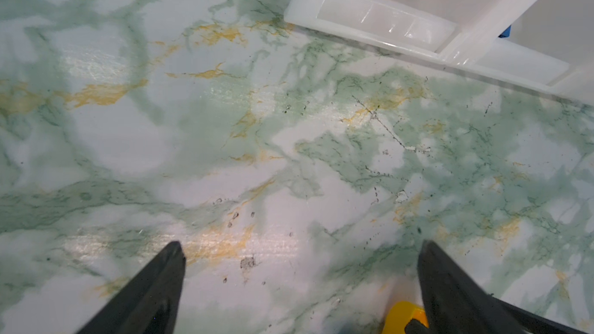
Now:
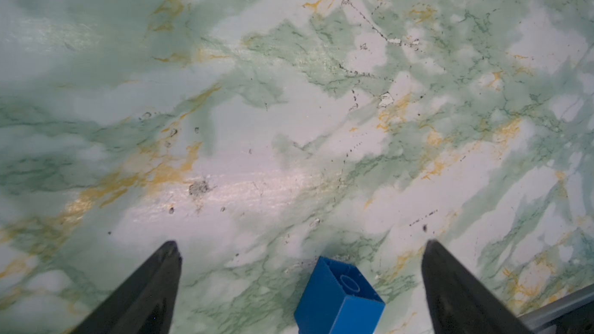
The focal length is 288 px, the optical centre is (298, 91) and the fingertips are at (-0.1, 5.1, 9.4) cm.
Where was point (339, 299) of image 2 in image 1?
out of view
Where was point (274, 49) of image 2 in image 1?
[316, 153]
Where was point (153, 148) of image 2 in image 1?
[219, 227]
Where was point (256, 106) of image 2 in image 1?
[299, 197]
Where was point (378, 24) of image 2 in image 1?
[398, 134]
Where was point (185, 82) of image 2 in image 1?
[249, 176]
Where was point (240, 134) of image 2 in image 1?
[284, 220]
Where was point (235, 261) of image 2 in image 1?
[268, 332]
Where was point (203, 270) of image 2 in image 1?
out of view
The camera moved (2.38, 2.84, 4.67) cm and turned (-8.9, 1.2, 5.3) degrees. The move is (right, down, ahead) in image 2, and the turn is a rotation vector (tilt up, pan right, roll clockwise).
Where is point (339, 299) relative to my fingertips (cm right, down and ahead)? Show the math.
Same point in image 1: out of view, so can't triangulate
Depth ≈ 15.6 cm
Right of the camera ≈ 2.2 cm
Down from the camera ≈ 10.6 cm
Offset = (right, down, depth) - fingertips = (2.2, 10.6, 15.6) - (-0.1, 5.1, 9.4) = (2.3, 5.5, 6.2) cm
Would closing now pinch that exact spot? no
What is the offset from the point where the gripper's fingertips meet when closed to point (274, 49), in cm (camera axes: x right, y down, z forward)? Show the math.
Same point in image 1: (316, 153)
Lens distortion: small, but non-square pixels can throw off triangulation
Depth ≈ 15.4 cm
Right of the camera = (x - centre x) * depth / focal length = (274 - 298) * 15.4 / 288 = -1.3 cm
Down from the camera = (y - centre y) * depth / focal length = (49 - 91) * 15.4 / 288 = -2.2 cm
Offset = (right, down, depth) - fingertips = (-1.3, -2.2, 15.4) - (-0.1, 5.1, 9.4) = (-1.2, -7.3, 6.0) cm
Would closing now pinch that exact spot? no
